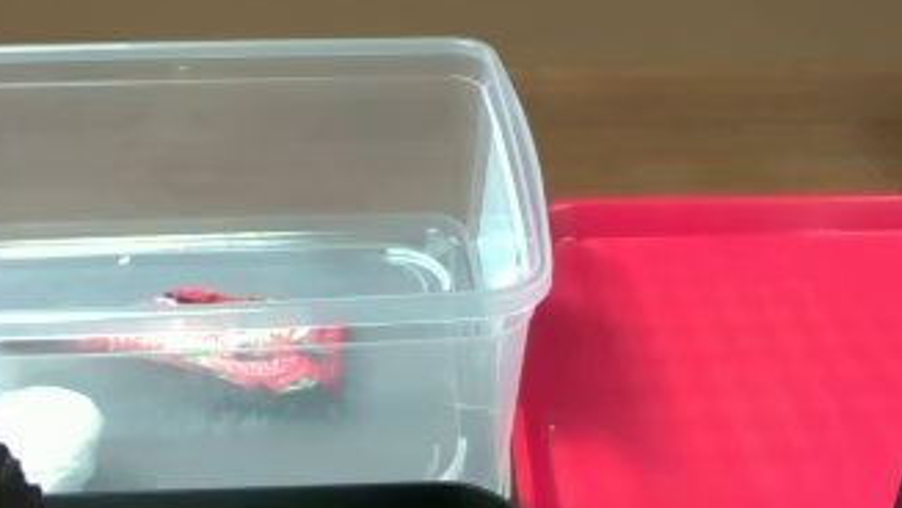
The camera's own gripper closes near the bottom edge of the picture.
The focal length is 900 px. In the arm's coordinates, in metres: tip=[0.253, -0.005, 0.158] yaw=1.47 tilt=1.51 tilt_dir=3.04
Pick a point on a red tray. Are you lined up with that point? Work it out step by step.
Red tray: pixel (782, 335)
Going straight down, the gripper lands: below the image
Offset right in the image ~ 0.136 m
Offset up in the image ~ 0.230 m
Image right, in the arm's axes = (cos(yaw), sin(yaw)) = (cos(1.47), sin(1.47)) = (0.101, 0.995)
Image up, in the arm's axes = (-sin(yaw), cos(yaw)) = (-0.995, 0.101)
Move = offset right * image right + offset up * image up = 0.136 * (0.101, 0.995) + 0.230 * (-0.995, 0.101) = (-0.215, 0.159) m
Target = tip + move = (0.253, -0.005) + (-0.215, 0.159) = (0.038, 0.154) m
Distance to move = sqrt((-0.215)**2 + 0.159**2) = 0.267 m
Lined up (within 0.02 m)? 0.267 >= 0.02, so no
